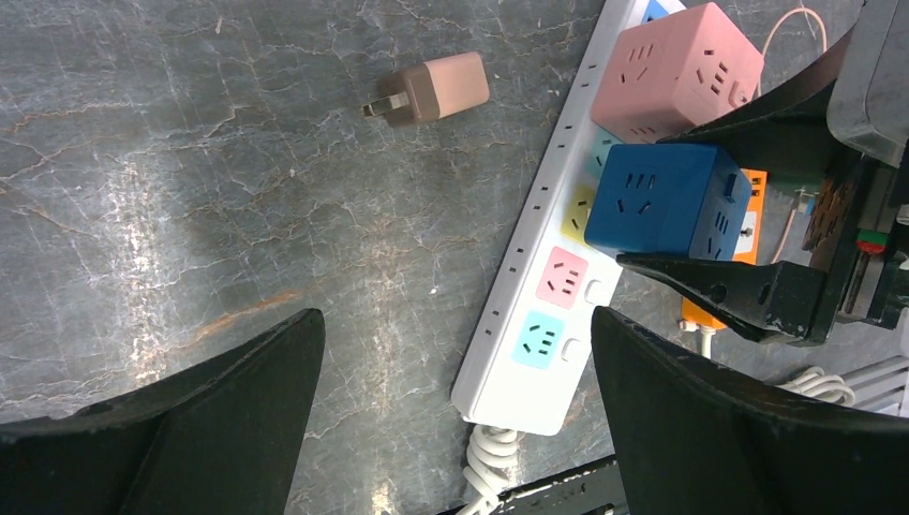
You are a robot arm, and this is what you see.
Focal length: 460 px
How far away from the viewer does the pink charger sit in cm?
23.0 cm
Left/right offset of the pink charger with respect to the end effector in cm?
11.5 cm to the right
